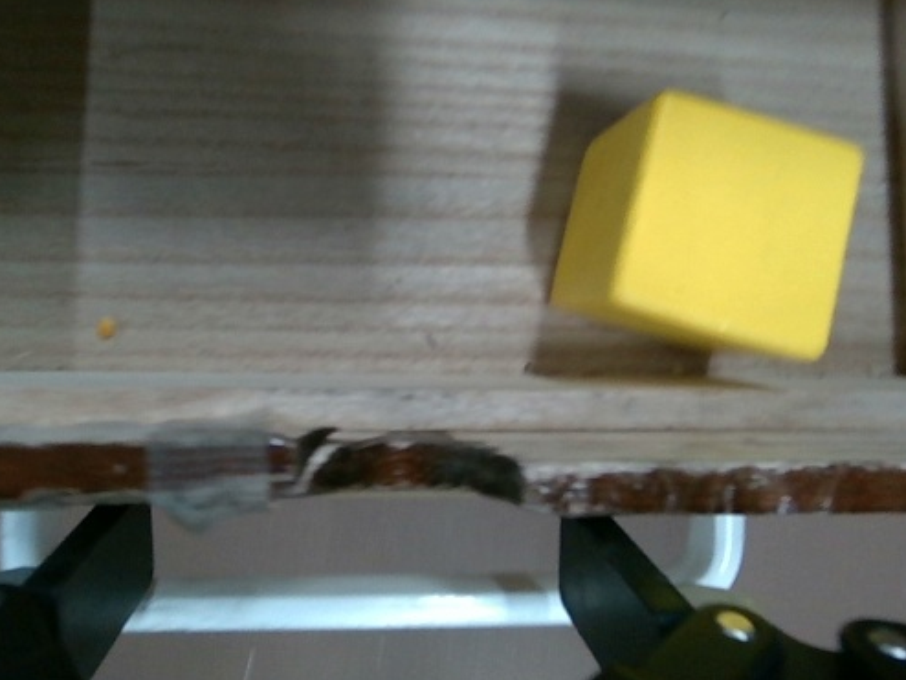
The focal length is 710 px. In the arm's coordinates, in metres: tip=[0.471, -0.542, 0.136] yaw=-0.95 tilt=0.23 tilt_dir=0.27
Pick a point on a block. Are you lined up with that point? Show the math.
Block: at (714, 211)
Going straight down, the gripper lands at: (362, 523)
Gap right in the image: about 0.069 m
Gap up in the image: about 0.066 m
Image right, in the arm's axes = (cos(yaw), sin(yaw)) = (cos(-0.95), sin(-0.95)) = (0.582, -0.813)
Image up, in the arm's axes = (-sin(yaw), cos(yaw)) = (0.813, 0.582)
Move = gap right * image right + gap up * image up = 0.069 * (0.582, -0.813) + 0.066 * (0.813, 0.582) = (0.094, -0.018) m
New position = tip + move = (0.471, -0.542) + (0.094, -0.018) = (0.565, -0.560) m
Distance to move = sqrt(0.094^2 + (-0.018)^2) = 0.096 m
Lined up (within 0.02 m)? 0.096 >= 0.02, so no
